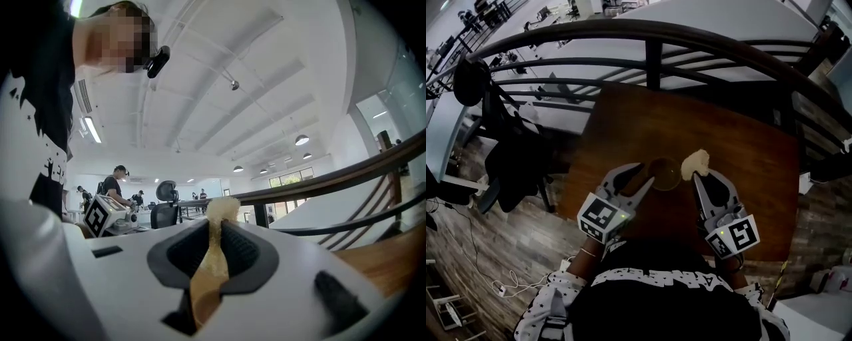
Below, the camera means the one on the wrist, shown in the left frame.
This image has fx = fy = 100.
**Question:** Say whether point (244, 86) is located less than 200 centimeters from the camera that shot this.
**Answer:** no

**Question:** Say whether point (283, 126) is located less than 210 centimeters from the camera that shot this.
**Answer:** no

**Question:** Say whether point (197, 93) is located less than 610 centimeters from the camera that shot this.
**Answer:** yes

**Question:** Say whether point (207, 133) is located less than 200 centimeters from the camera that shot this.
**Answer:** no

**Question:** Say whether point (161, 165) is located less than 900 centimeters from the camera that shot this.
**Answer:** yes

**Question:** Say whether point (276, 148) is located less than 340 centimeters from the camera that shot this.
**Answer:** no

